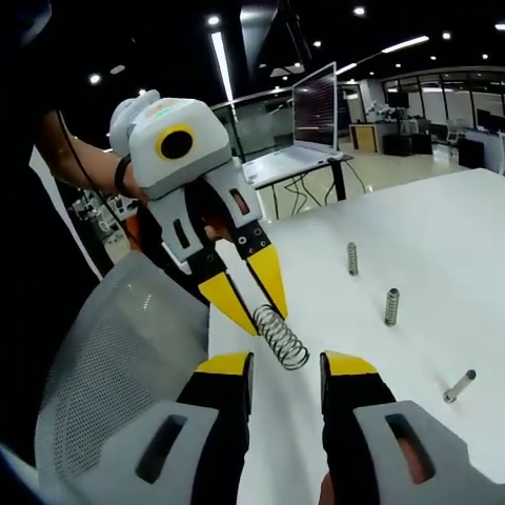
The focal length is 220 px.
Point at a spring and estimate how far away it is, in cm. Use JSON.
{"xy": [290, 352], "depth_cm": 11.5}
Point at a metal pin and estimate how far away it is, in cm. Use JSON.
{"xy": [394, 295], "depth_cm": 23.1}
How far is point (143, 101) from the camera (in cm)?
11.4
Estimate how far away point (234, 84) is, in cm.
431.0
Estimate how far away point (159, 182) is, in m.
0.139
